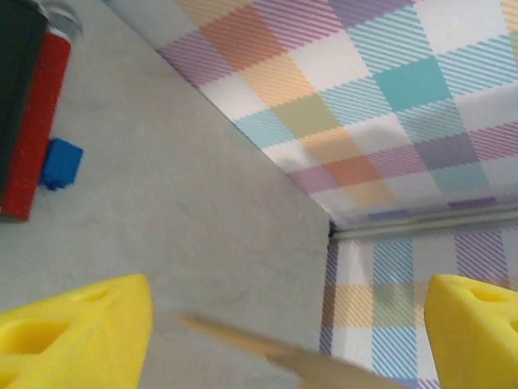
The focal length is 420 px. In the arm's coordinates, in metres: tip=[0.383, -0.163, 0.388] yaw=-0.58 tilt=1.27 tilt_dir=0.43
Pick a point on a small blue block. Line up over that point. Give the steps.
Small blue block: pixel (63, 160)
Spot straight below the gripper: left of the image
Gap right in the image ~ 0.121 m
Gap up in the image ~ 0.162 m
Image right, in the arm's axes = (cos(yaw), sin(yaw)) = (cos(-0.58), sin(-0.58)) = (0.836, -0.548)
Image up, in the arm's axes = (-sin(yaw), cos(yaw)) = (0.548, 0.836)
Move = gap right * image right + gap up * image up = 0.121 * (0.836, -0.548) + 0.162 * (0.548, 0.836) = (0.190, 0.069) m
New position = tip + move = (0.383, -0.163) + (0.190, 0.069) = (0.573, -0.094) m
Distance to move = sqrt(0.190**2 + 0.069**2) = 0.202 m
Lined up before the move (within 0.02 m)? 0.202 >= 0.02, so no
